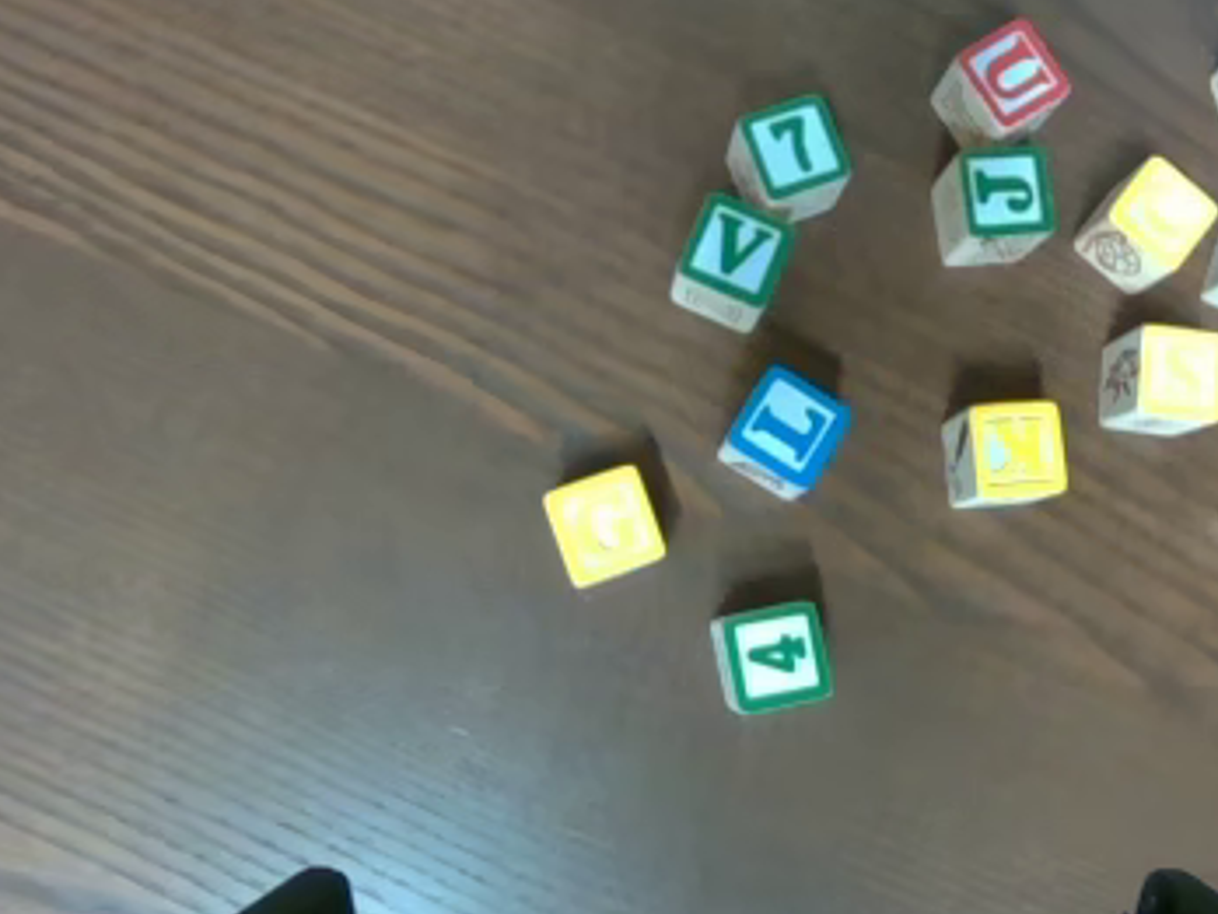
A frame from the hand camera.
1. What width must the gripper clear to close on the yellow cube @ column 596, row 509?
3.0 centimeters.
